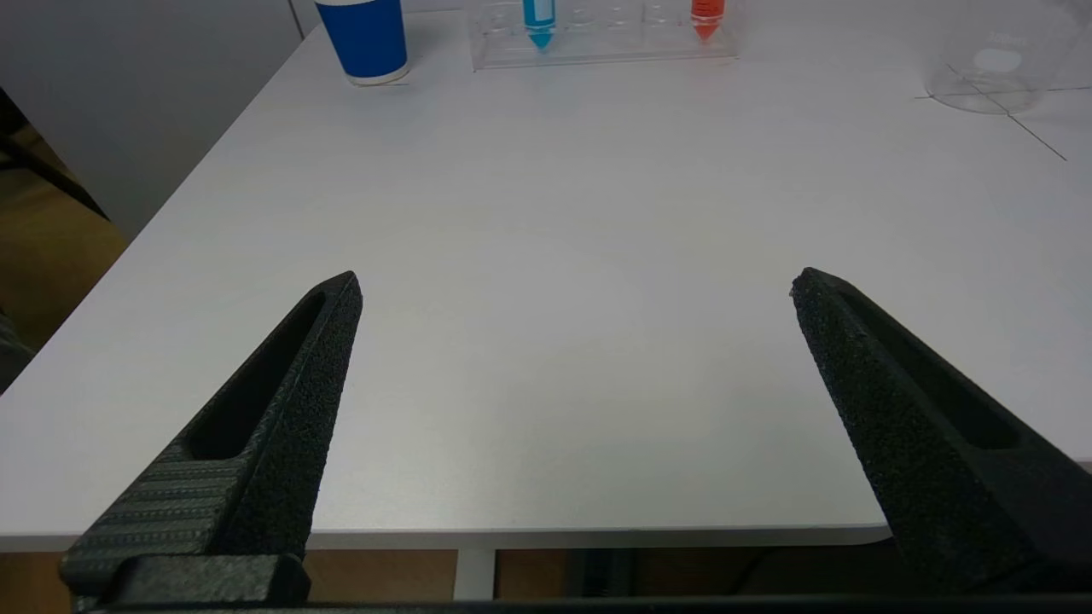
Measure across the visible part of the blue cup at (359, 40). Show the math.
Actual size ≈ 6.3 cm
Edges: (333, 44), (405, 35)
Size in pixels = √((405 − 333)² + (44 − 35)²) = 73 px
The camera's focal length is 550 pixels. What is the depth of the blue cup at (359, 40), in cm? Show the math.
Depth = focal length × actual size ÷ size in pixels = 550 × 6.3 ÷ 73 = 47.5 cm
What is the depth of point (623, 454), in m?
0.236
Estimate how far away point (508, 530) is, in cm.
21.6
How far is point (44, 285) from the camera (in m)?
1.589
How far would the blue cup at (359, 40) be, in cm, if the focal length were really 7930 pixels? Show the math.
Depth = focal length × actual size ÷ size in pixels = 7930 × 6.3 ÷ 73 = 684.4 cm
